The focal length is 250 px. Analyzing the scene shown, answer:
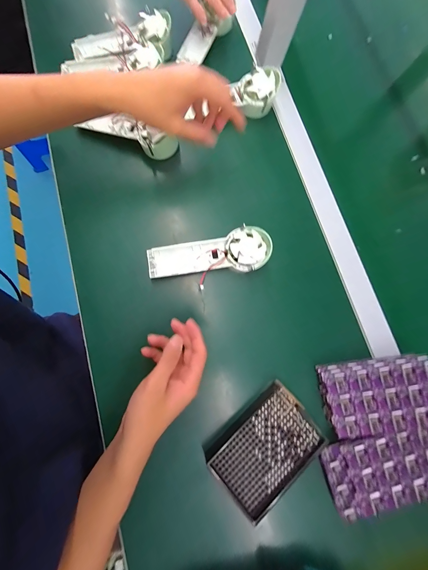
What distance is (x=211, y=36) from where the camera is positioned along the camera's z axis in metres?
0.383

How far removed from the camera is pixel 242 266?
37.0 centimetres

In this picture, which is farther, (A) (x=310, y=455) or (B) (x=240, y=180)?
(B) (x=240, y=180)

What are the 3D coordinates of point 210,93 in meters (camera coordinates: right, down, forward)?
(-0.005, -0.216, 0.250)

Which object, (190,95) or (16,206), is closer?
(190,95)

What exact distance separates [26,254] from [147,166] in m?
0.931

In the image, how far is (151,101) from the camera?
243 millimetres

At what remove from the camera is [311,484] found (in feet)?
1.963

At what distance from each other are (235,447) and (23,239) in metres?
1.161

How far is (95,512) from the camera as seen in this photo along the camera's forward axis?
30.5 centimetres

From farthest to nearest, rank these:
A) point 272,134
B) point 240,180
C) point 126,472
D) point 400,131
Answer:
1. point 400,131
2. point 240,180
3. point 272,134
4. point 126,472

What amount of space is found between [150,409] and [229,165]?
1.422 feet

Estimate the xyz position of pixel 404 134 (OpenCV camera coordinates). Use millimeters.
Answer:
(724, -594, 951)

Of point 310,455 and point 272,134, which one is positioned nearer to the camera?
point 310,455

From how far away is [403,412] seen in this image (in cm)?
37.4

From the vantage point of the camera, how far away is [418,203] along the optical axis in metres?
1.041

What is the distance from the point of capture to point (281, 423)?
0.379 metres

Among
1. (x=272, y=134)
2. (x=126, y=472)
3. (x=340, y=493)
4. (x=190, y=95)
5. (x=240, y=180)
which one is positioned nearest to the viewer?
(x=190, y=95)

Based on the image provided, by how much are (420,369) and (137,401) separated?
1.197 feet

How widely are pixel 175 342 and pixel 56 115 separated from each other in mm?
300

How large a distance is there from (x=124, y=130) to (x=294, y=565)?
633mm

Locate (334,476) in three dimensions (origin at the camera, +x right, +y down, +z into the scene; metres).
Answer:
(0.148, 0.234, 0.378)

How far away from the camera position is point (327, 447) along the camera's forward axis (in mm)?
378
